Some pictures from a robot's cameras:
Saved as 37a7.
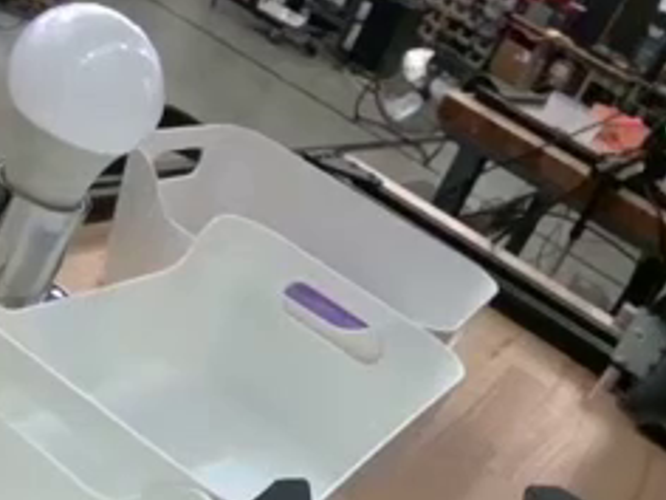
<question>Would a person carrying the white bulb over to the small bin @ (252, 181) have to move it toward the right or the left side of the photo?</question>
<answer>right</answer>
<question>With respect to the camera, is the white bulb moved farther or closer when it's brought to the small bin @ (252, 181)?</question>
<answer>farther</answer>
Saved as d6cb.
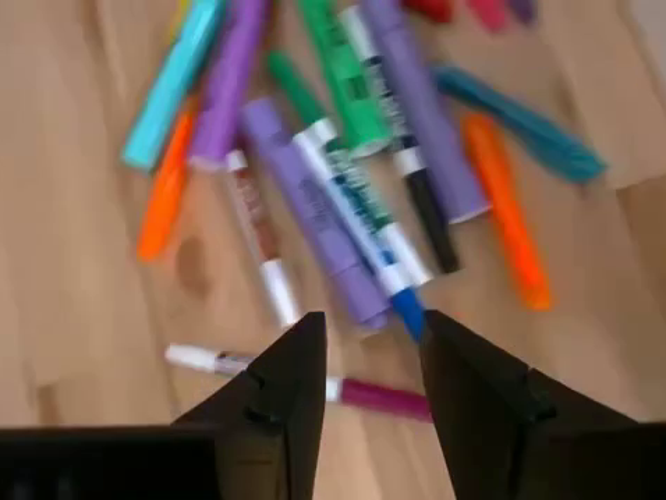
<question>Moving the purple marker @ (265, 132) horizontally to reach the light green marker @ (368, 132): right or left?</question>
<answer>right</answer>
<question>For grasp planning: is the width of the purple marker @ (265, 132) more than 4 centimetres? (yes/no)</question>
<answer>no</answer>
